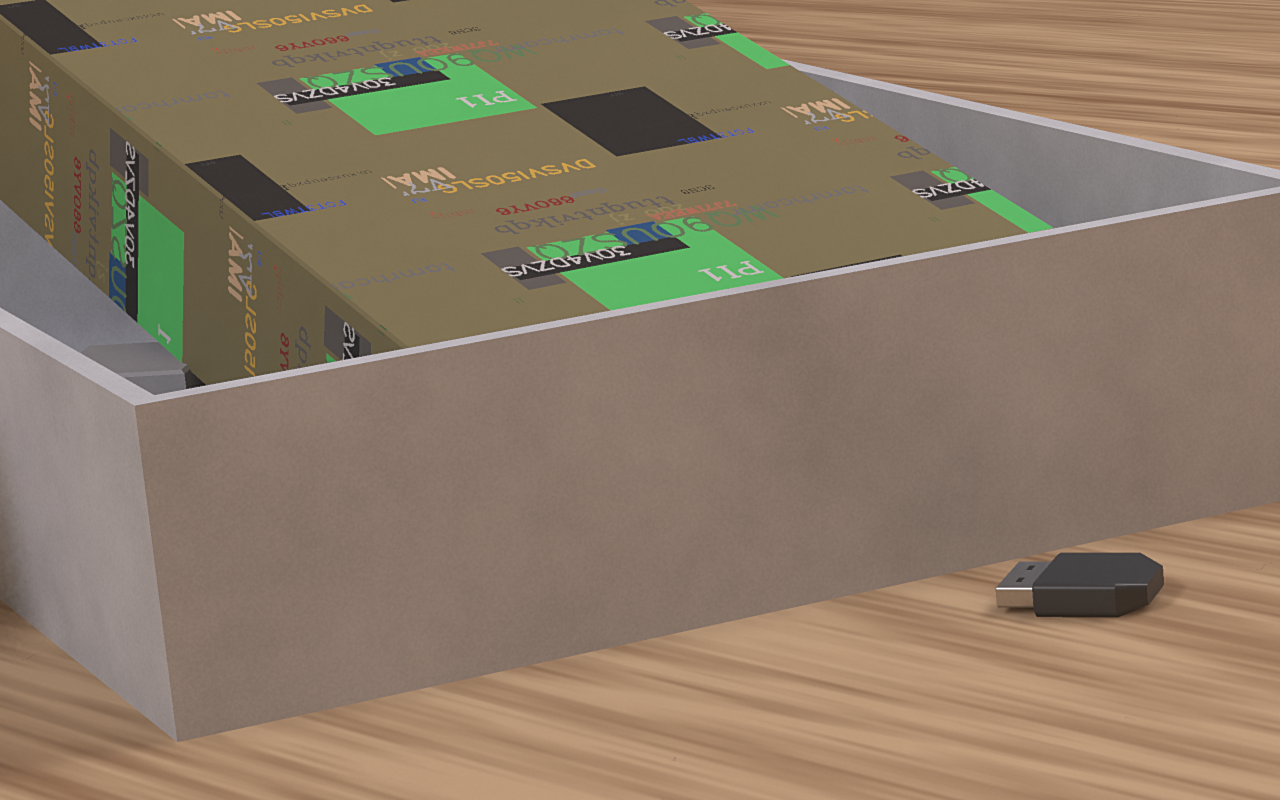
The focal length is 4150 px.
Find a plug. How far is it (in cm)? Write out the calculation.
Pixel: (1082, 584)
Edges: (998, 585), (1163, 585)
Apparent span = 1163 − 998 = 165 px
Actual span ≈ 3.7 cm
Distance = focal length × actual span / apparent span = 4150 × 3.7 / 165 = 93.1 cm
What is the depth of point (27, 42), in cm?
113.2
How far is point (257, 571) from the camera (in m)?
0.897
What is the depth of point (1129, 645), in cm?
89.8
